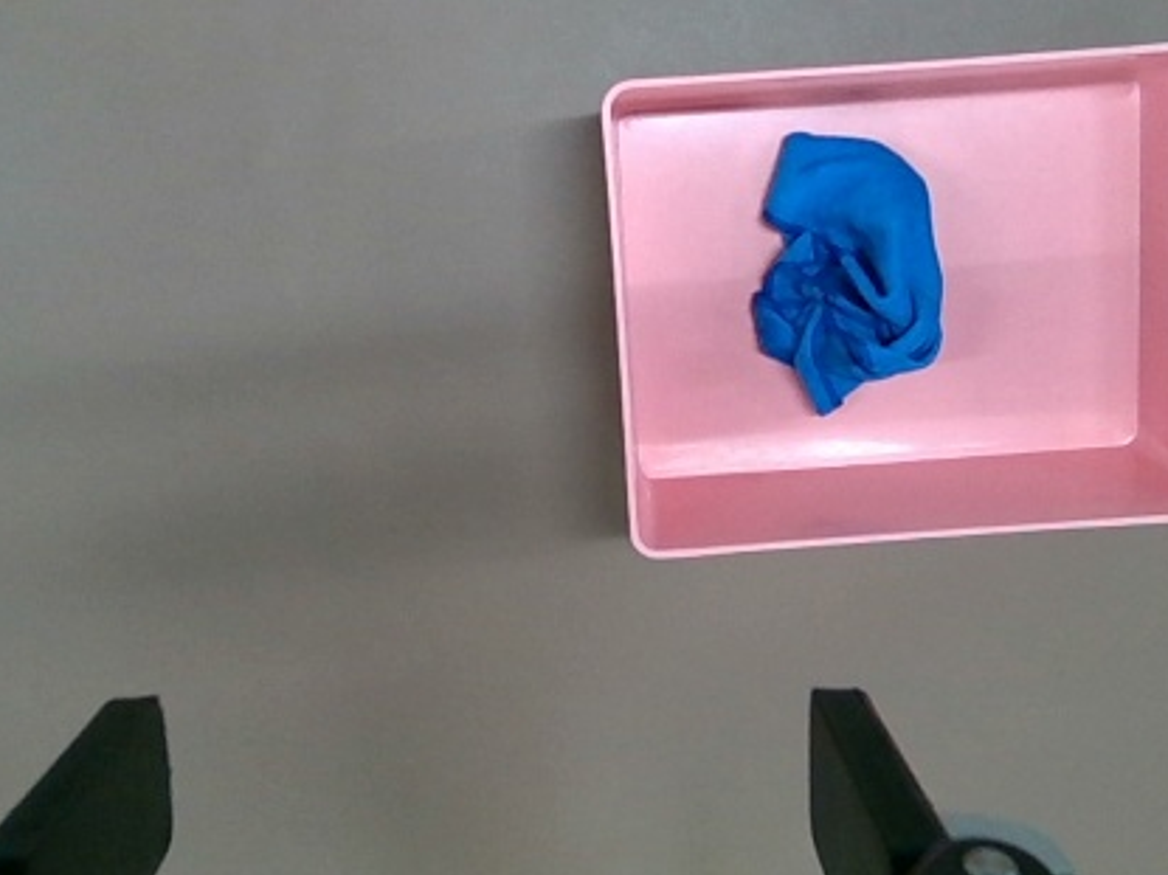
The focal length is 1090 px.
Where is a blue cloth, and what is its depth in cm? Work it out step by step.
Pixel: (851, 296)
Edges: (847, 139), (847, 395)
Apparent size = 395 - 139 = 256 px
Physical size ~ 14.3 cm
Distance from the camera = focal length * physical size / apparent size = 1090 * 14.3 / 256 = 60.9 cm
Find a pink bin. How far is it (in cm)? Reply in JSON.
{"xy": [1096, 178], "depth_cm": 61.6}
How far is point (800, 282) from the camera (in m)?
0.61
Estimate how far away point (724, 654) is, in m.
0.67
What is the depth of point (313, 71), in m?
0.61
